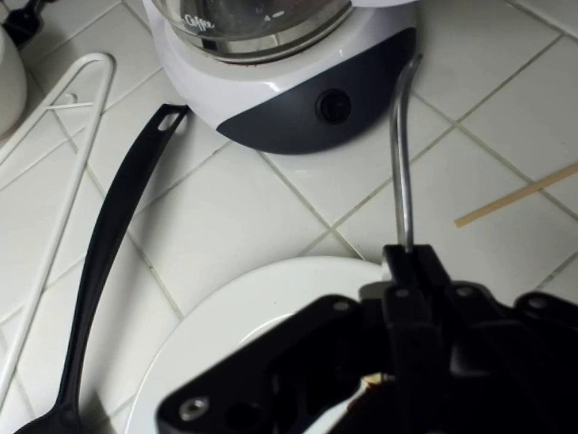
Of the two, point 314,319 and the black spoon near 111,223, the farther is the black spoon near 111,223.
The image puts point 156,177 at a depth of 13.8 inches.
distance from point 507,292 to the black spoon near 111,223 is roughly 9.9 inches
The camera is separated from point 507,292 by 9.5 inches.
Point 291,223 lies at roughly 11.8 inches from the camera.
